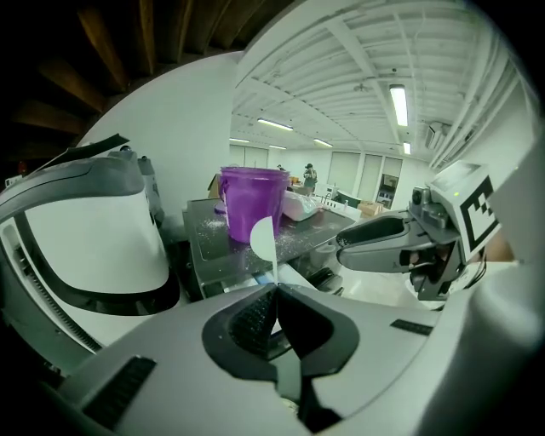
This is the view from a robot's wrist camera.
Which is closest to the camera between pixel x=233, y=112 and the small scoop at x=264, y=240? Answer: small scoop at x=264, y=240
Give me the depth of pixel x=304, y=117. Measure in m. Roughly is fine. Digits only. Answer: 2.89
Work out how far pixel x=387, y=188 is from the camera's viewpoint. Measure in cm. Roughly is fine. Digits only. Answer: 391
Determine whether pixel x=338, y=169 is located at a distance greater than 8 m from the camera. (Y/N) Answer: N
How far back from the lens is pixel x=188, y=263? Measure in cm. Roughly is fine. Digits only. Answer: 121
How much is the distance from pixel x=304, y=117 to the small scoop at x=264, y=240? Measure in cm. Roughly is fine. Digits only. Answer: 400
